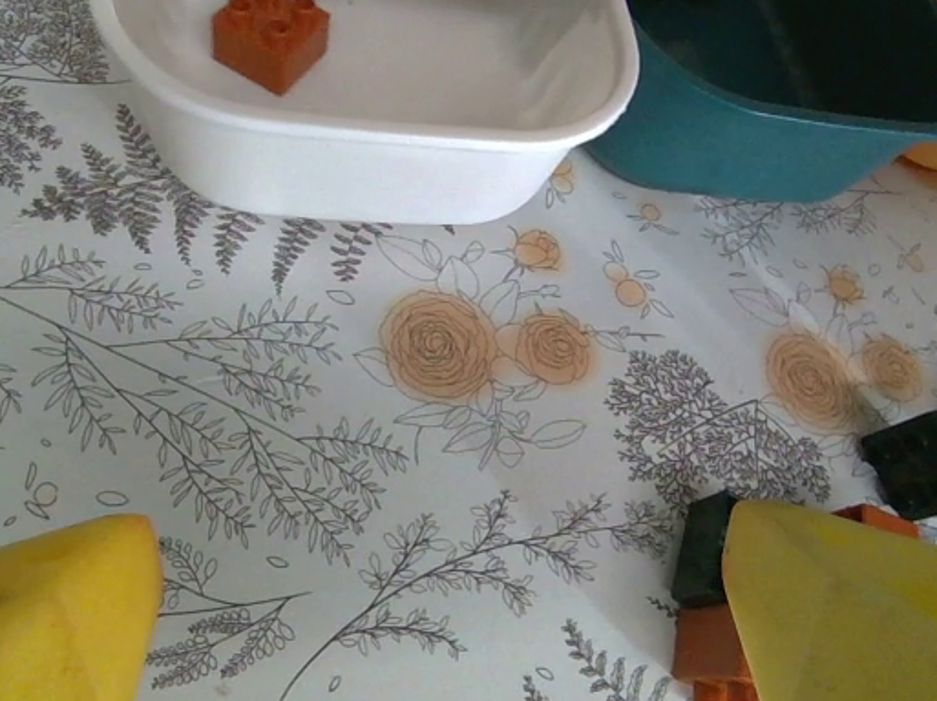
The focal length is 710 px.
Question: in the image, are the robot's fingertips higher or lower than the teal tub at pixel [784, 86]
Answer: lower

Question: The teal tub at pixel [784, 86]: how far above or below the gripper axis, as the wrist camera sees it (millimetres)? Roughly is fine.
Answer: up: 7 mm

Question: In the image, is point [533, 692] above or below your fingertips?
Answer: below

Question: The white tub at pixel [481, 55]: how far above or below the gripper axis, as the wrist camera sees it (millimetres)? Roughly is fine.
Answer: up: 28 mm

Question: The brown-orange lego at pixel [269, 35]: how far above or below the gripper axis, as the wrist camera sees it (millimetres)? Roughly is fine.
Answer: up: 41 mm

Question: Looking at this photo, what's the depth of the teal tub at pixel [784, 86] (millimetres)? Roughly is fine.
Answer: around 349 mm

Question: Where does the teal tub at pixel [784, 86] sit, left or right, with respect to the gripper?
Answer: right

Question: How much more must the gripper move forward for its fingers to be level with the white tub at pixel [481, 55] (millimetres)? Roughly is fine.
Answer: around 243 mm

